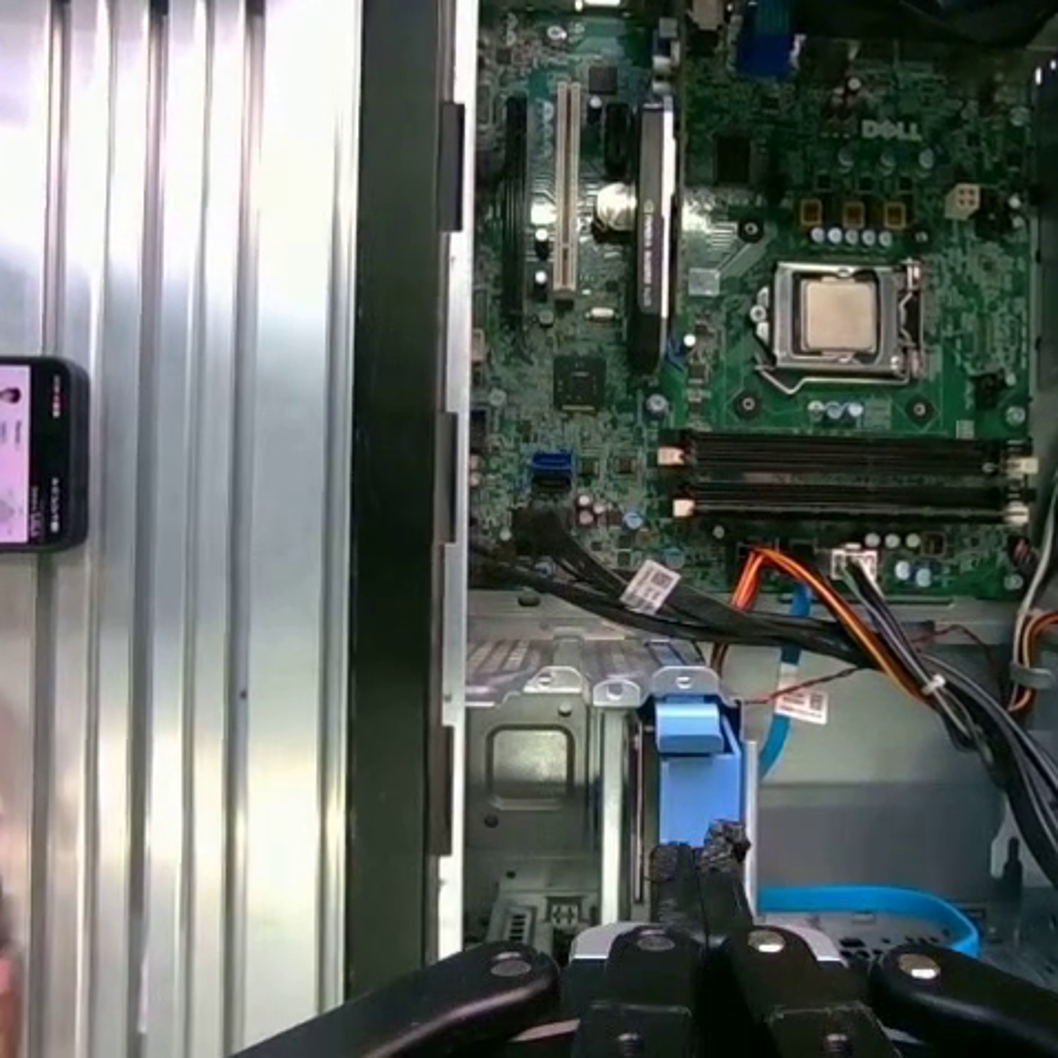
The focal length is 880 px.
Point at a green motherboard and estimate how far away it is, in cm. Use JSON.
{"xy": [600, 218], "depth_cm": 36.0}
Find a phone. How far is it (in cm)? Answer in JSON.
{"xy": [1, 454], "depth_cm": 35.2}
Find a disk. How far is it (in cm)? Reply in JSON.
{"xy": [687, 727], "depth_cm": 22.2}
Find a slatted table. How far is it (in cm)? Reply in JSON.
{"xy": [178, 264], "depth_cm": 37.1}
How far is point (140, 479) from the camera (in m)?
0.370
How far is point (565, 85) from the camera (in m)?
0.355
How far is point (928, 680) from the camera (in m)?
0.317
